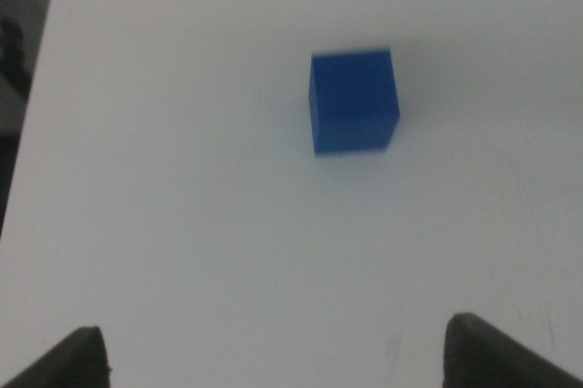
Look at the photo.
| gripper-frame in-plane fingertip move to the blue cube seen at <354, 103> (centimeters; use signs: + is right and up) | (+5.1, +1.9) |
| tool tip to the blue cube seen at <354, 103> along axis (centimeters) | 23.4 |
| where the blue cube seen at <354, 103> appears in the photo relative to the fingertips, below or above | above |
